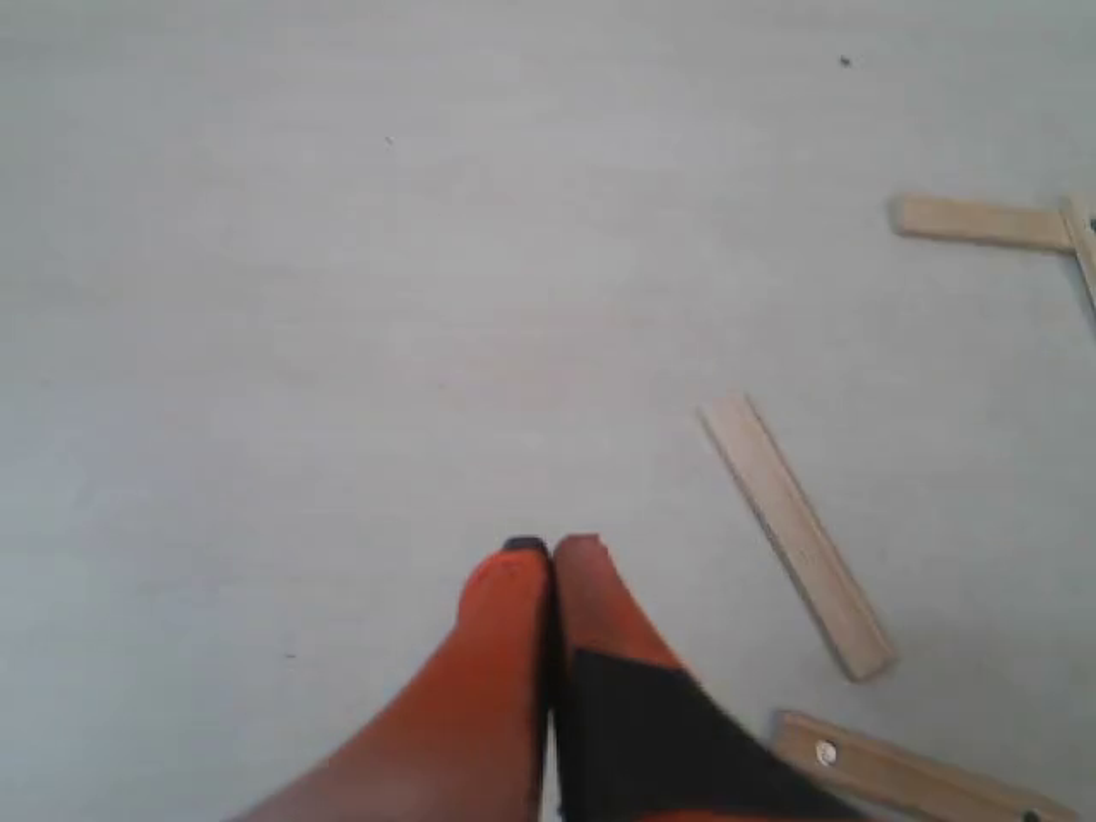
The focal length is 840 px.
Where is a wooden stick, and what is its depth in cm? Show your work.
Pixel: (800, 540)
Opposite edges: (721, 401), (878, 672)
Size in pixels = √((878 - 721)² + (672 - 401)²) = 313 px
True size ≈ 11.0 cm
Distance = focal length · true size / size in pixels = 840 · 11.0 / 313 = 29.5 cm
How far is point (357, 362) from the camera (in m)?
0.310
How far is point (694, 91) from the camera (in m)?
0.389
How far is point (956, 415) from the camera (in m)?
0.350
